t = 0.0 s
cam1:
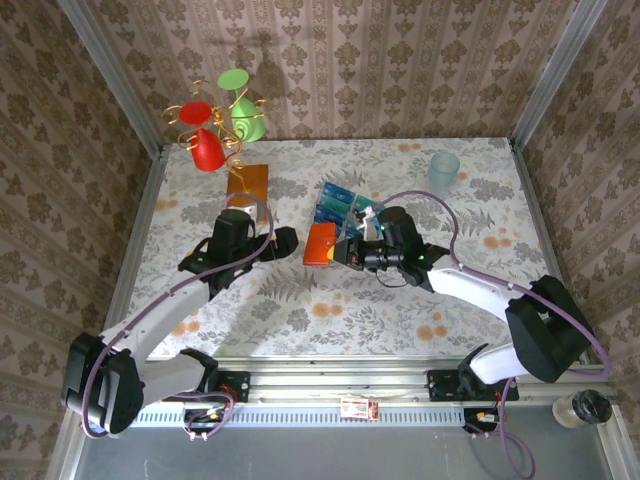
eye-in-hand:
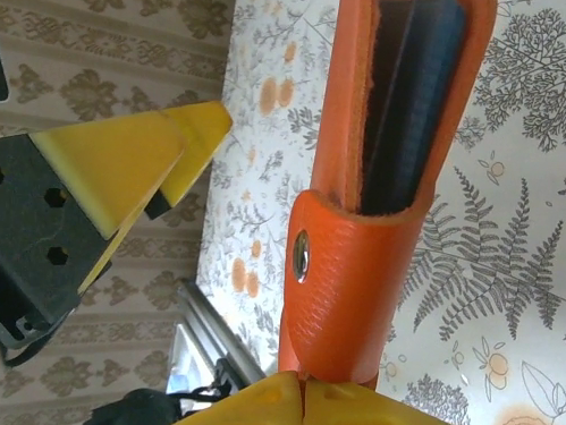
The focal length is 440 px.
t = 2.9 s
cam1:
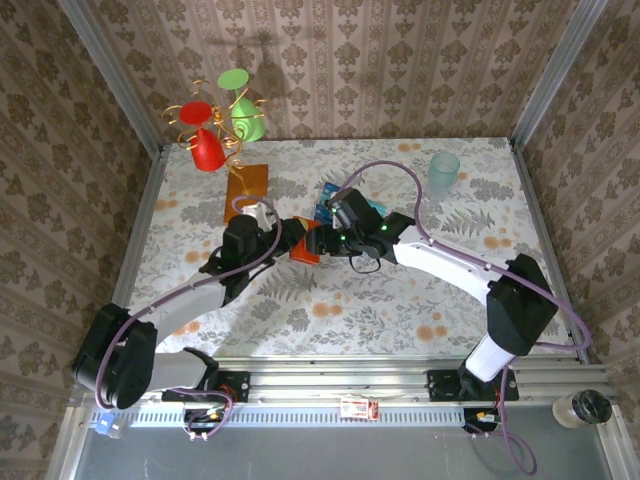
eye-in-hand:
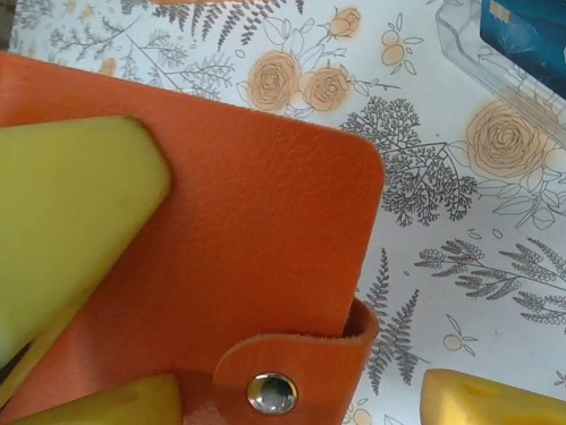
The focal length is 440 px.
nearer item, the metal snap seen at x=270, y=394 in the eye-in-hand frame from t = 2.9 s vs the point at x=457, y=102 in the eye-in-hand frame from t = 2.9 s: the metal snap seen at x=270, y=394 in the eye-in-hand frame from t = 2.9 s
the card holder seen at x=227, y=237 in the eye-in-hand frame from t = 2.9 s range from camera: 0.080 meters
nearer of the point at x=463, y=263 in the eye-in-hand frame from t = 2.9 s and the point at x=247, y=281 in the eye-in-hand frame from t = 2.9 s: the point at x=247, y=281 in the eye-in-hand frame from t = 2.9 s
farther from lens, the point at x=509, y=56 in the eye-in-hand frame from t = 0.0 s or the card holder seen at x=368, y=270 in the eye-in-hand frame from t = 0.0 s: the point at x=509, y=56 in the eye-in-hand frame from t = 0.0 s
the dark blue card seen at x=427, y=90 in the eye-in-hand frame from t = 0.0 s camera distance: 0.068 meters
